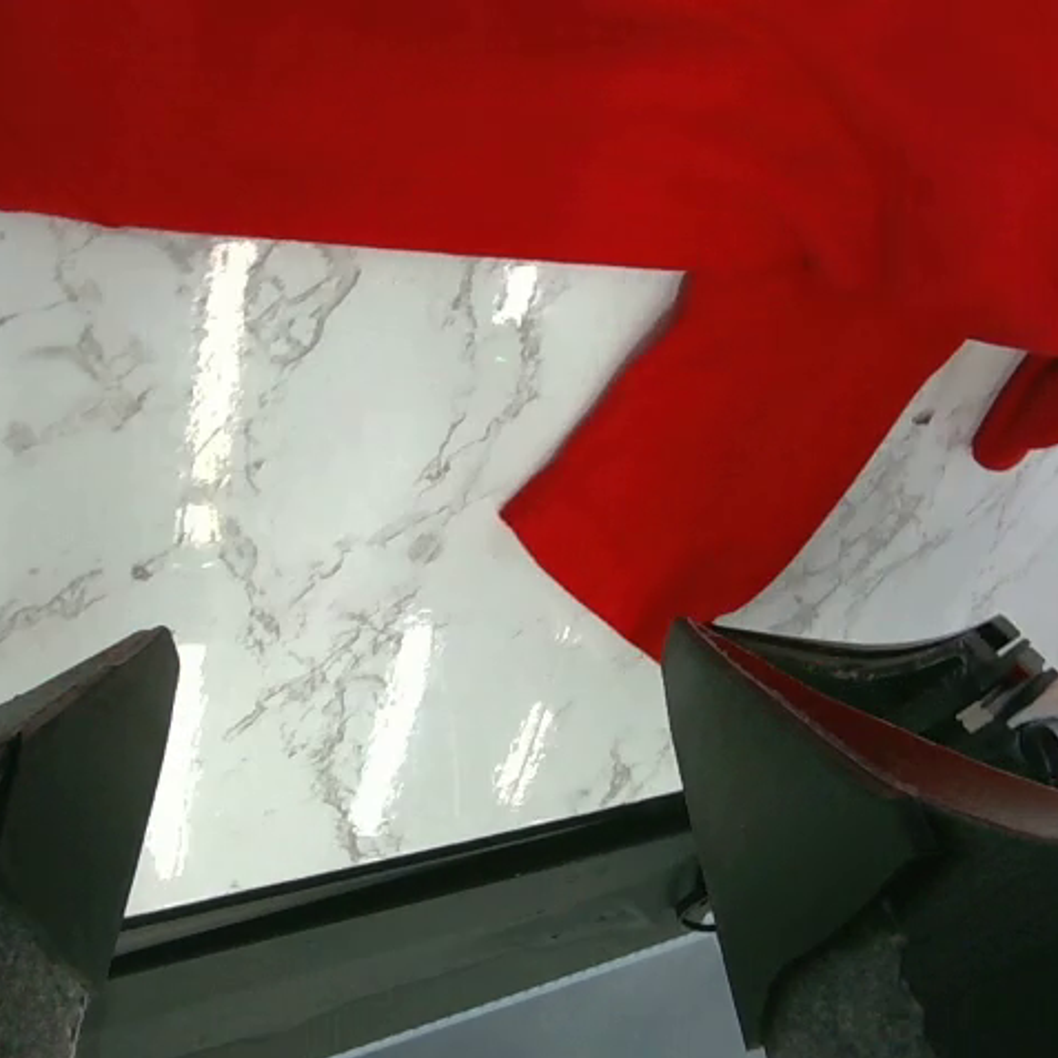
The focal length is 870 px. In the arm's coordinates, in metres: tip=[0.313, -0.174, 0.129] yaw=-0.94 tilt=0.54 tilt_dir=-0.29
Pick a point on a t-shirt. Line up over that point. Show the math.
T-shirt: pixel (591, 180)
Where the gripper would land: (234, 398)
Offset right in the image ~ 0.107 m
Offset up in the image ~ 0.050 m
Image right, in the arm's axes = (cos(yaw), sin(yaw)) = (cos(-0.94), sin(-0.94)) = (0.590, -0.808)
Image up, in the arm's axes = (-sin(yaw), cos(yaw)) = (0.808, 0.590)
Move = offset right * image right + offset up * image up = 0.107 * (0.590, -0.808) + 0.050 * (0.808, 0.590) = (0.104, -0.057) m
New position = tip + move = (0.313, -0.174) + (0.104, -0.057) = (0.417, -0.231) m
Length of the move = sqrt(0.104**2 + (-0.057)**2) = 0.119 m
Lined up before the move (within 0.02 m)? 0.119 >= 0.02, so no
